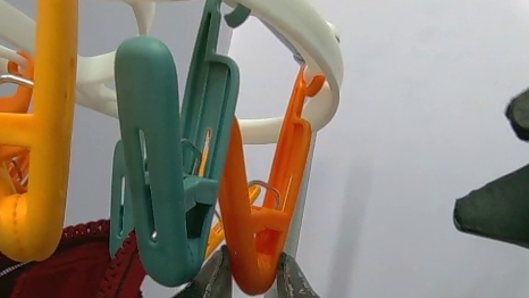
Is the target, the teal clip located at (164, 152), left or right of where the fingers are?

left

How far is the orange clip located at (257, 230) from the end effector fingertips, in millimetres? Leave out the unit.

16

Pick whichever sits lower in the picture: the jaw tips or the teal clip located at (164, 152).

the jaw tips

